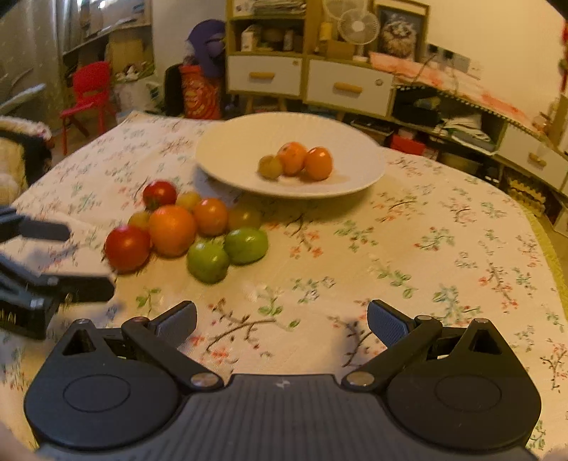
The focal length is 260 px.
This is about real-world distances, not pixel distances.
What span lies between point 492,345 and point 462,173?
0.371m

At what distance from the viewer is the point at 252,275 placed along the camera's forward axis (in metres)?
0.192

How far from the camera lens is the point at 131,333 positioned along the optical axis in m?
0.069

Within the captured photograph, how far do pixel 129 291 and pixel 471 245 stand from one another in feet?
1.033

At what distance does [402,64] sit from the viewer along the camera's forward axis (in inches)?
32.30

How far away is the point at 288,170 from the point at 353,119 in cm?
96.0

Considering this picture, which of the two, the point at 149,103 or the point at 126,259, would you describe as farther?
the point at 149,103

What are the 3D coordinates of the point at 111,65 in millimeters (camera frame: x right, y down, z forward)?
(-1073, -1113, 1123)

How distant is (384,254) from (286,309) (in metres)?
0.098

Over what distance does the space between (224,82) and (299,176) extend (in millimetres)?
1244

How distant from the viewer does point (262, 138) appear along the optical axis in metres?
0.323

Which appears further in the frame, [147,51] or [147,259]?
[147,51]

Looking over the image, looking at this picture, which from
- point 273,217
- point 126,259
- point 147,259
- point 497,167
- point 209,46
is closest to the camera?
point 126,259

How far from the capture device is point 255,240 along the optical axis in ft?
0.628

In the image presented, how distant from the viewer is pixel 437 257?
207 mm

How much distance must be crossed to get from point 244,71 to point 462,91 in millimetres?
948

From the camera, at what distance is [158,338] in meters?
0.069

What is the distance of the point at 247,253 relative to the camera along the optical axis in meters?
0.191

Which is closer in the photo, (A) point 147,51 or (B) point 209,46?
(B) point 209,46

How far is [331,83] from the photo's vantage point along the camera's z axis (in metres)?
0.938

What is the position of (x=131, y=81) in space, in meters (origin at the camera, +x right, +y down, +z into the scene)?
(-0.874, -0.937, 1.140)

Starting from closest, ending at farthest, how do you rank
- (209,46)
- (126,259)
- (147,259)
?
1. (126,259)
2. (147,259)
3. (209,46)

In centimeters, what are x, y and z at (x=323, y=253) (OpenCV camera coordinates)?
(3.3, 0.9, 21.0)
